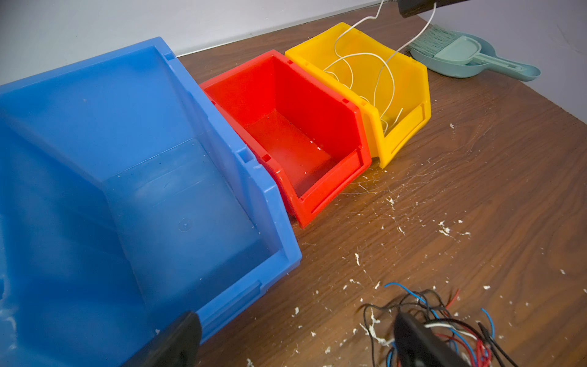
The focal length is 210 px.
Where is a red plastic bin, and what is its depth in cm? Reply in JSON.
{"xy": [296, 123], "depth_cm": 31.0}
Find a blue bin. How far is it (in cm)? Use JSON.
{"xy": [145, 228], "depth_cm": 23.3}
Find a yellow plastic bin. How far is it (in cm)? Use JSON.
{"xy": [312, 55], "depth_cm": 29.5}
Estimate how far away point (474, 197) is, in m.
0.277
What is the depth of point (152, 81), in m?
0.221
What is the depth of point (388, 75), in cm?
29.8
